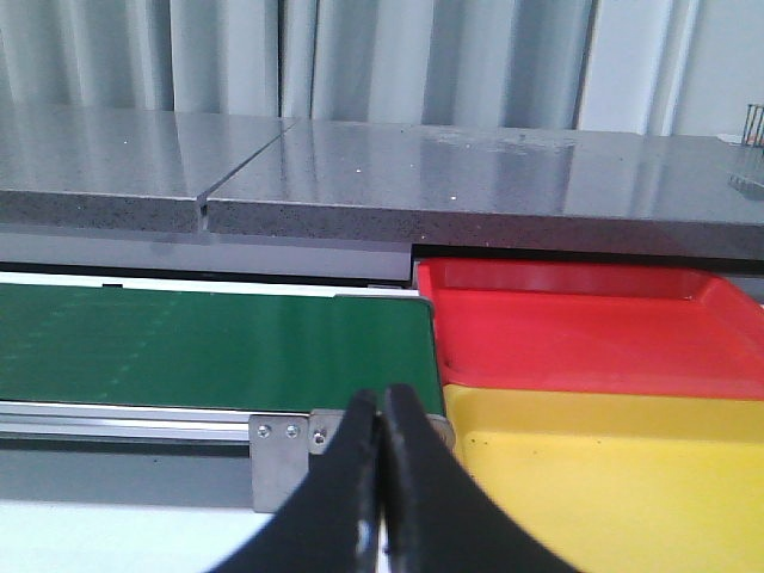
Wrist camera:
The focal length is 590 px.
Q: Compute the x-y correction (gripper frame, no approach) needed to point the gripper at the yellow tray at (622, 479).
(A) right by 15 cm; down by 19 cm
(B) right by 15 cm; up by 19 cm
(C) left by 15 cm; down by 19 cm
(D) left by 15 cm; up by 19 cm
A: A
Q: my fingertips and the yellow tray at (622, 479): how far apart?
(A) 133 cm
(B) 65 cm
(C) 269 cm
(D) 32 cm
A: D
